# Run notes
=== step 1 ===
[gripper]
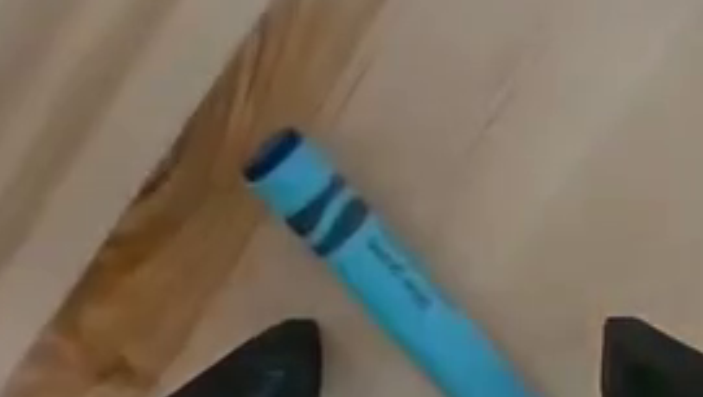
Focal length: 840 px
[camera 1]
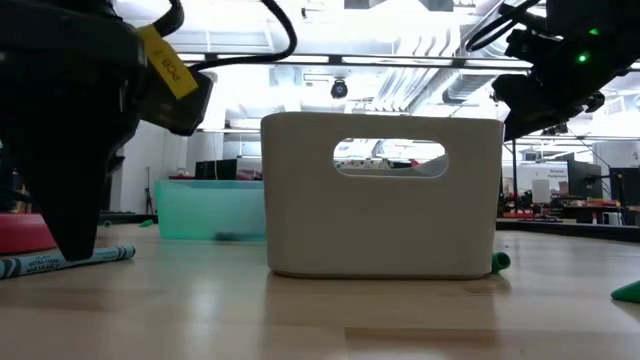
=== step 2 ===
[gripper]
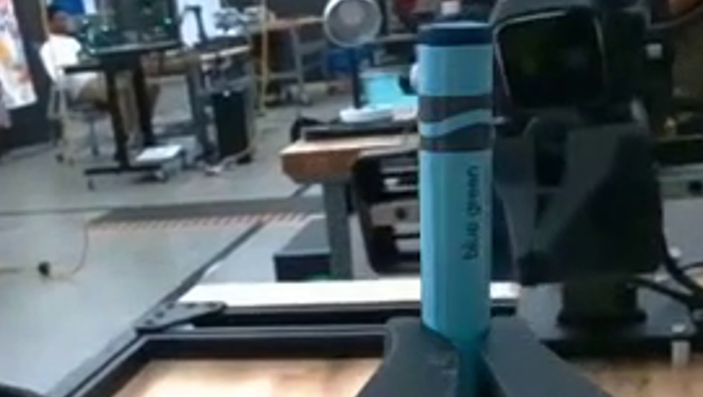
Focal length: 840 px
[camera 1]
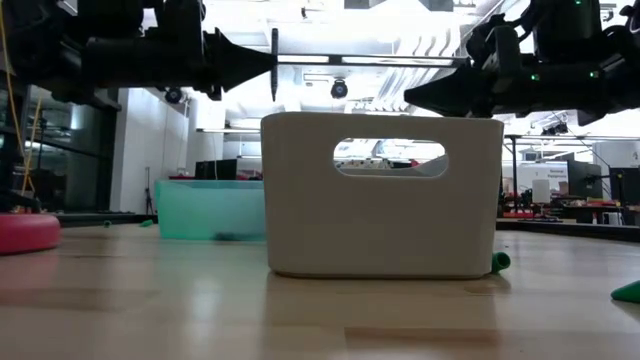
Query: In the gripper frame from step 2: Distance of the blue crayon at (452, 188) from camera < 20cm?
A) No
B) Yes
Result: B) Yes
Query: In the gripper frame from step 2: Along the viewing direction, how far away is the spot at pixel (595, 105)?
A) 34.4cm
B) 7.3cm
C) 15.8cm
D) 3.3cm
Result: A) 34.4cm
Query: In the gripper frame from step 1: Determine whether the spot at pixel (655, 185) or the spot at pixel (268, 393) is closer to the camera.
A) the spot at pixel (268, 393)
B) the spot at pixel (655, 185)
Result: A) the spot at pixel (268, 393)
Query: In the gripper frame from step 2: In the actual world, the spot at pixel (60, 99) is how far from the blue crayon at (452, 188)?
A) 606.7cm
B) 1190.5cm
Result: A) 606.7cm
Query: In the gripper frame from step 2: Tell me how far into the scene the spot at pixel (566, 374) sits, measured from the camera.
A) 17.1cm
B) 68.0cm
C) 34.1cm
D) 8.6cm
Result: D) 8.6cm
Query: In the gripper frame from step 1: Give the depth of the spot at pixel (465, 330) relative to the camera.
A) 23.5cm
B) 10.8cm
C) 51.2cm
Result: B) 10.8cm
